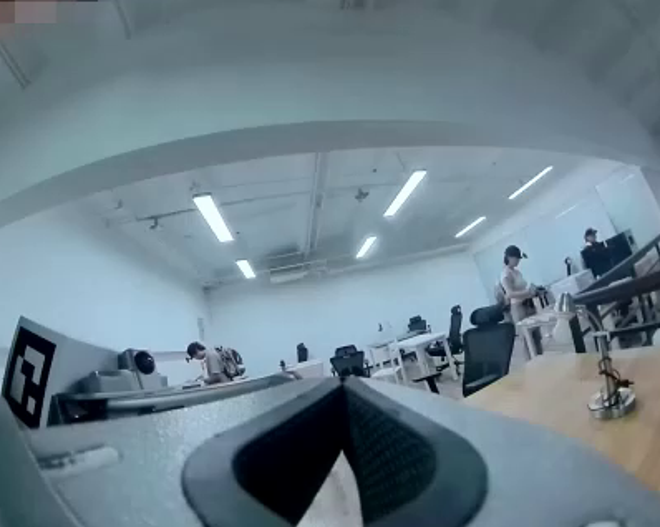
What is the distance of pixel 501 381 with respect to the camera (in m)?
1.030

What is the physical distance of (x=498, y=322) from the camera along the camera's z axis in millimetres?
1550

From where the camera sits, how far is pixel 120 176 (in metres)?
1.016

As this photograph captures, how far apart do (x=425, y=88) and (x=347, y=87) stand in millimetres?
494

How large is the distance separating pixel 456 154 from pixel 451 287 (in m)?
3.274

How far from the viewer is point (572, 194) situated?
3709 millimetres

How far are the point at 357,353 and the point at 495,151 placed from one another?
171.19 inches

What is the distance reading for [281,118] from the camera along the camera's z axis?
101.6 centimetres

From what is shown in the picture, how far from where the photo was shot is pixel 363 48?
1.241 m

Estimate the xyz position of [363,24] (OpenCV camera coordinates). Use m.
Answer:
(0.214, -1.692, 1.334)

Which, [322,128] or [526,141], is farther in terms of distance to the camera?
[526,141]

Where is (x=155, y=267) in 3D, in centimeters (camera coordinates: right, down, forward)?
(-286.7, 9.0, 369.8)

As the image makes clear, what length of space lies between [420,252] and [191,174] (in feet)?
16.554

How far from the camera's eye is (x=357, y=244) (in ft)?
18.565

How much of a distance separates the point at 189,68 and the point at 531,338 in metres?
3.488

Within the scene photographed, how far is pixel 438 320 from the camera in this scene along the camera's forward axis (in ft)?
18.409

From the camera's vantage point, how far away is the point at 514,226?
205.10 inches

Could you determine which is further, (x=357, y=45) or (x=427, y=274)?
(x=427, y=274)

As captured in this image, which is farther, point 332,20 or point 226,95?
point 332,20

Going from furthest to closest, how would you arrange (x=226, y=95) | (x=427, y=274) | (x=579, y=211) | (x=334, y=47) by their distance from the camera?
(x=427, y=274) → (x=579, y=211) → (x=334, y=47) → (x=226, y=95)

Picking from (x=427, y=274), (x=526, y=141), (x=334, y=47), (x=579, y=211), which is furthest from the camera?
(x=427, y=274)

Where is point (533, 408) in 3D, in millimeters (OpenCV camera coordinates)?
(726, 541, 681)

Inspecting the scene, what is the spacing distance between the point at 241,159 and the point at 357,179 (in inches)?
123.43
